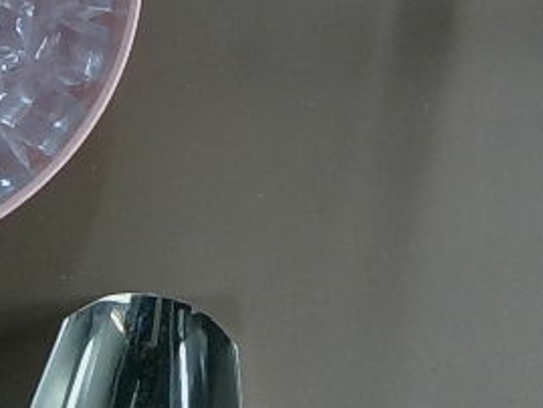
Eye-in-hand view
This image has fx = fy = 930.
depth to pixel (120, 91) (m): 0.392
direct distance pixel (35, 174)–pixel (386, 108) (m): 0.167
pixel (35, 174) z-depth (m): 0.297
